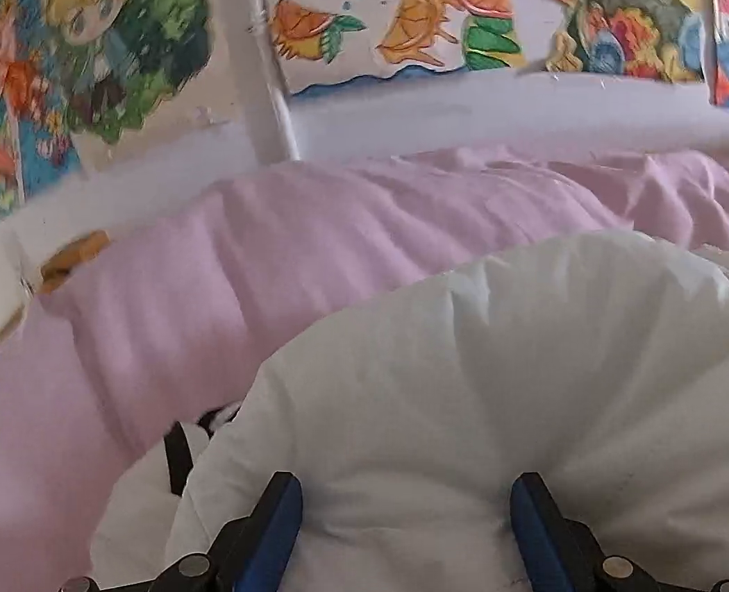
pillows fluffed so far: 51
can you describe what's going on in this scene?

a big puffy white cushion or piece of bedding sits in front of the gripper, with pink fabric bunched up behind it. colorful cartoon-style drawings are stuck up along the top of the view. the gripper's two blue and black fingers are at the bottom, and they don't seem to be lifting anything.

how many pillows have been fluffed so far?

51 pillows have been fluffed so far.

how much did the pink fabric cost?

can't tell from a photo

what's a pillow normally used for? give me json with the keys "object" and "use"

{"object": "pillow", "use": "resting your head on while sleeping or lying down"}

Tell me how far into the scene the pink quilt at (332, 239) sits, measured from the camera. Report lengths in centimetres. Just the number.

26.8

